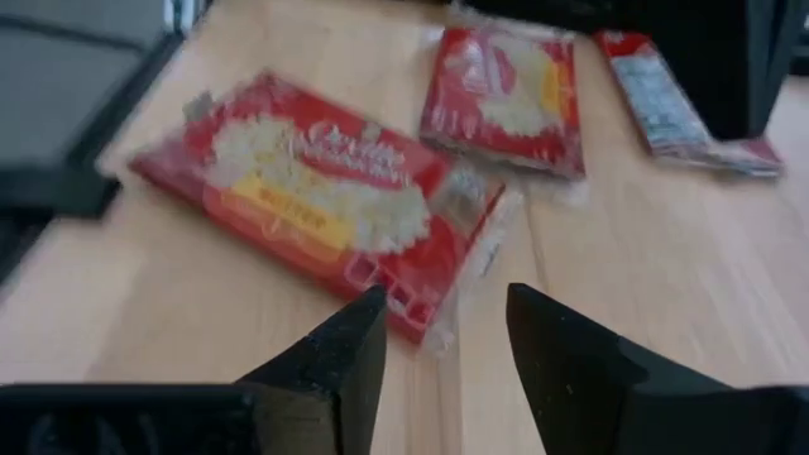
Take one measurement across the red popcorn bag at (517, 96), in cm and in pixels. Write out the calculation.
Physical span ≈ 9.8 cm
Edge pixels: (434, 76), (576, 110)
Apparent span = √((576 - 434)² + (110 - 76)²) = 146 px
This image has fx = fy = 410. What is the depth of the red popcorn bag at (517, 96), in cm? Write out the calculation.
Distance = focal length · physical span / apparent span = 410 · 9.8 / 146 = 27.5 cm
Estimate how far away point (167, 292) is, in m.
0.170
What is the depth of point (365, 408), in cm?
7.9
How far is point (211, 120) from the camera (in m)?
0.210
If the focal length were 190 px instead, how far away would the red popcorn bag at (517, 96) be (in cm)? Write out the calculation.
Distance = focal length · physical span / apparent span = 190 · 9.8 / 146 = 12.8 cm
